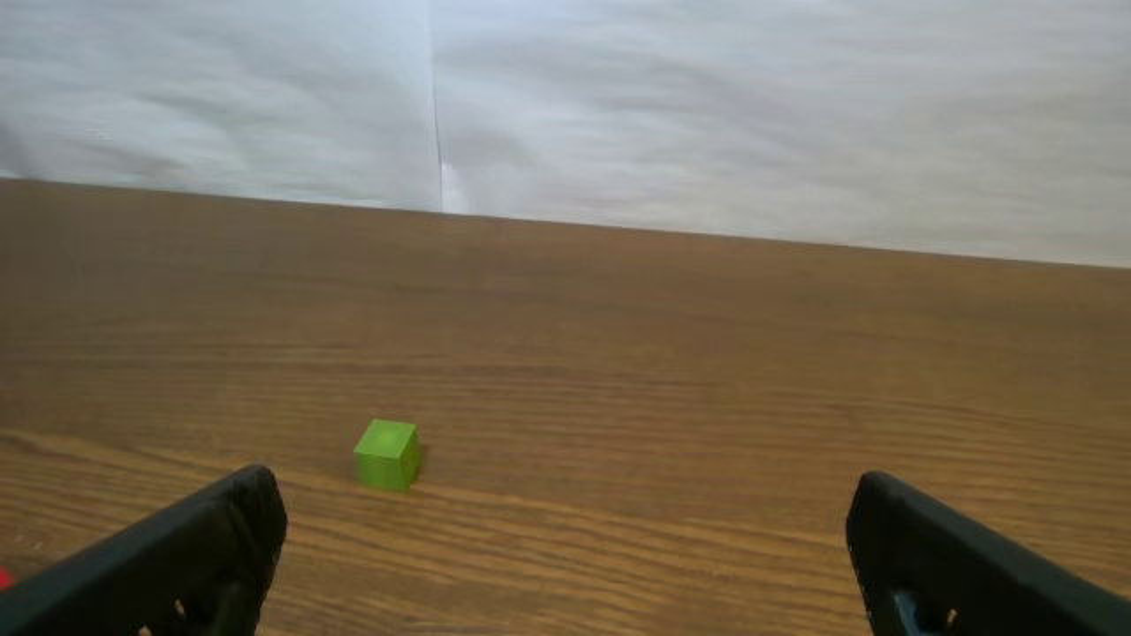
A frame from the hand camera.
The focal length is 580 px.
* **grip width for the small green plastic cube (m):** 0.03
* **the small green plastic cube z distance from camera (m):** 0.30
